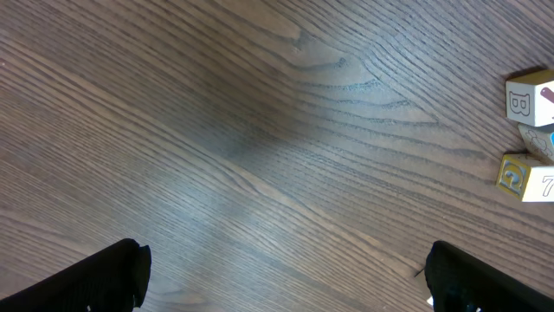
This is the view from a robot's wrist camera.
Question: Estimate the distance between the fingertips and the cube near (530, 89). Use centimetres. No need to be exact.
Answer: 22 cm

